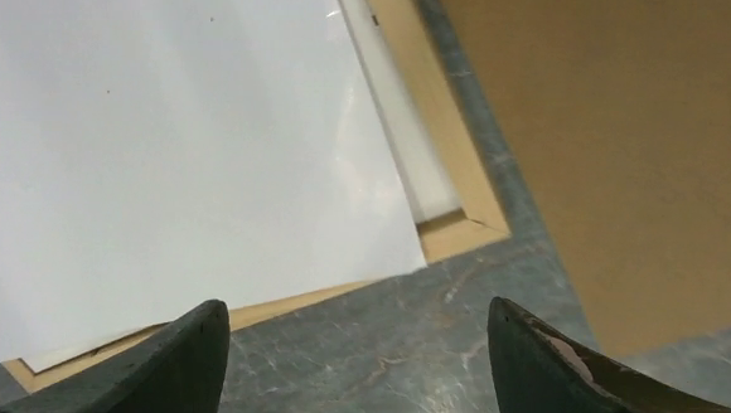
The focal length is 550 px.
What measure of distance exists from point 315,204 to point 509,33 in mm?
118

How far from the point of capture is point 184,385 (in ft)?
0.356

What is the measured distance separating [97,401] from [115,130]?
0.751 ft

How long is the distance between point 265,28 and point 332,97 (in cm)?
4.1

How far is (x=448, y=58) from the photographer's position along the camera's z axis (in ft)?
0.778

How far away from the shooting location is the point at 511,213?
26.1 cm

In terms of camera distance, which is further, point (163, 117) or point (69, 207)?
point (69, 207)

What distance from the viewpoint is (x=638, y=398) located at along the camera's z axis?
0.259 ft

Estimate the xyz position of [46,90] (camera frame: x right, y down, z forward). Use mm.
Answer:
(-161, -59, 277)

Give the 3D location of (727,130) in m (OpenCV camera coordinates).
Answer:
(0.150, -0.031, 0.227)

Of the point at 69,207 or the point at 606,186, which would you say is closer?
the point at 606,186

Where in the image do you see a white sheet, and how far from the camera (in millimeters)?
(134, 129), 277 millimeters

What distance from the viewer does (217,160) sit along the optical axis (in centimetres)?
27.4

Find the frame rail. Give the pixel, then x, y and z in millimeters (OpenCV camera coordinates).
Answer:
(446,116), at (35, -38, 236)

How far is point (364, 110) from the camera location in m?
0.247

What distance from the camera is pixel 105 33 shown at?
25.8cm

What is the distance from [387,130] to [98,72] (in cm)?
14.4

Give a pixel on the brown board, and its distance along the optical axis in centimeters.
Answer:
[690,116], 22.8 centimeters

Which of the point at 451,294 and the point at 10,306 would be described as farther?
the point at 10,306

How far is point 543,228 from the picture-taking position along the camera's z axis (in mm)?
261
